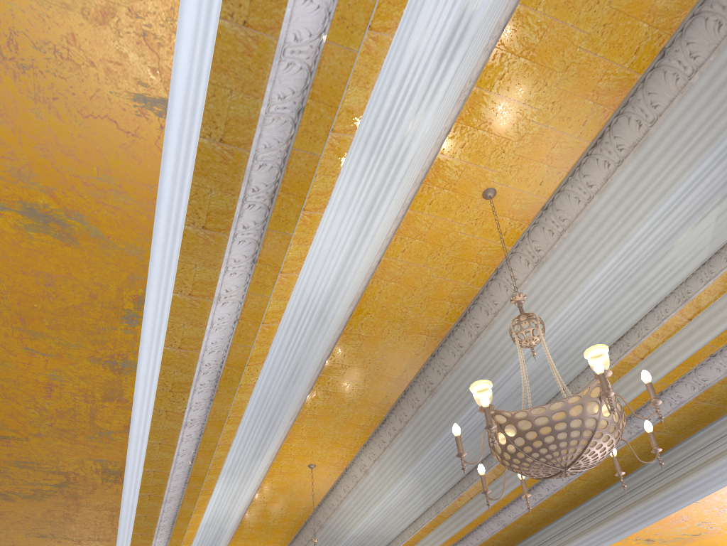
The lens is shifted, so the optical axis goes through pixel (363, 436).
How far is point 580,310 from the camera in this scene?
174 inches

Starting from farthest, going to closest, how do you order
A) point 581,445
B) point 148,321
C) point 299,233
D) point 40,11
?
point 299,233 → point 581,445 → point 148,321 → point 40,11

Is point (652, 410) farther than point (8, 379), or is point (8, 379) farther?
point (652, 410)

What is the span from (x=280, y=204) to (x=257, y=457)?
11.4ft

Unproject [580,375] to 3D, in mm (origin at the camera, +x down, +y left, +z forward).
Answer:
(-478, -1703, 4773)

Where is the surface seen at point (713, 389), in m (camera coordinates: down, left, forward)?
(-0.33, -2.46, 4.27)

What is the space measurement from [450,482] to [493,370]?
1727 millimetres

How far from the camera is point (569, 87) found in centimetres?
347

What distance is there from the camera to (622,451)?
499 centimetres

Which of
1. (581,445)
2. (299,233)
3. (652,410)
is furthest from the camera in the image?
(652,410)

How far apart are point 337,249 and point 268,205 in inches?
40.5

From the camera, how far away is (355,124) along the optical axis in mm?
2672

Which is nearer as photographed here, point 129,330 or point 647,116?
point 129,330

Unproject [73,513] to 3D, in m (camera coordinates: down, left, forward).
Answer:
(0.49, 1.84, 3.85)

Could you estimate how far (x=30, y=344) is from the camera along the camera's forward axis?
2445mm

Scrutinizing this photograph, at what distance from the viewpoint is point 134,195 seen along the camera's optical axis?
6.21ft

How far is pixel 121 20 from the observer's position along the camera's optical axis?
4.83 ft

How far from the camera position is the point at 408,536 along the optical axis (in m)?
7.28

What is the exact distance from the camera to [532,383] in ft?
16.8

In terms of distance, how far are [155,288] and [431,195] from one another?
2383mm

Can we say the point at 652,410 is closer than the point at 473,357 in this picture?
Yes

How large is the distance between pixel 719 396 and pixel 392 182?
9.26ft

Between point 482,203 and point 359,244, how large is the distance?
101 cm
